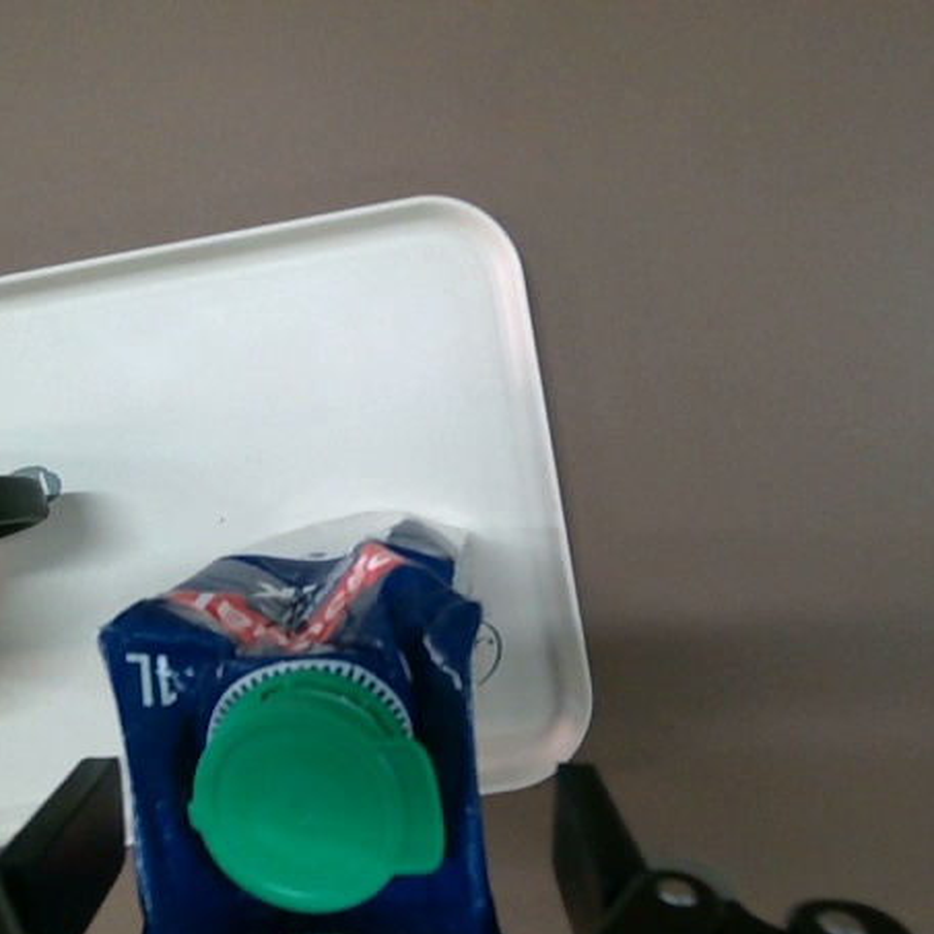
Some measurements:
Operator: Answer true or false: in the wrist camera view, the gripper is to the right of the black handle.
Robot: True.
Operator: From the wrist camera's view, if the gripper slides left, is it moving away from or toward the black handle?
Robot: Toward.
